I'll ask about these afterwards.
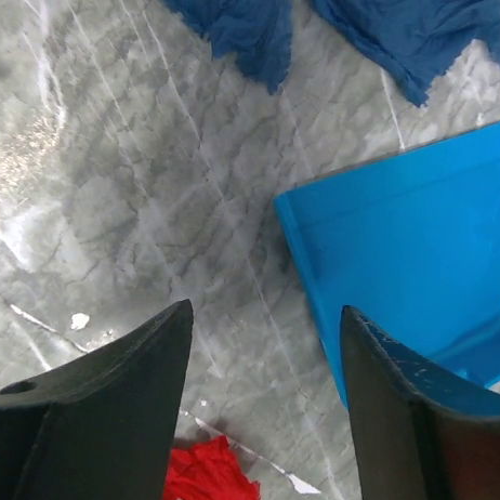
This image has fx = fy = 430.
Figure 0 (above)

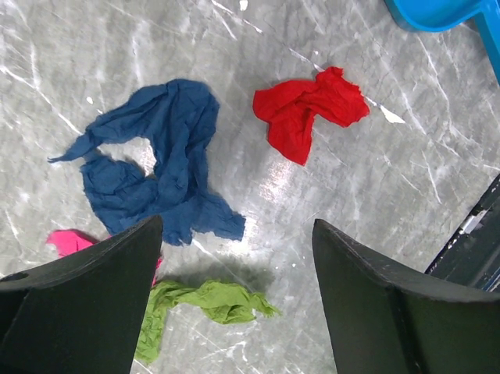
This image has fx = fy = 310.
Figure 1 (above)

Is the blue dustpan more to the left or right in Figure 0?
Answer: right
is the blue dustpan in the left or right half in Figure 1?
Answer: right
